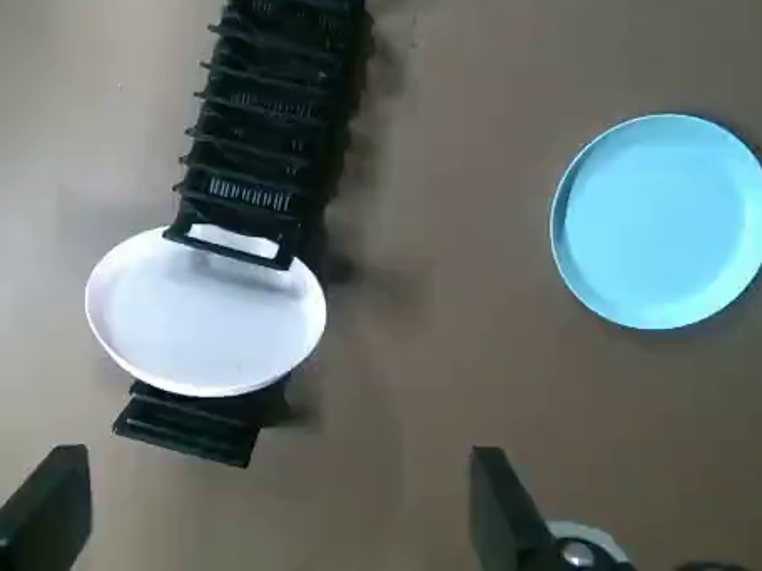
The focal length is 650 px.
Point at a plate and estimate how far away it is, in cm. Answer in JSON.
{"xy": [664, 202], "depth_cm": 55.6}
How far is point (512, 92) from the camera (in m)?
0.557
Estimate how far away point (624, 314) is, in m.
0.567
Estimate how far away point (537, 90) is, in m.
0.555
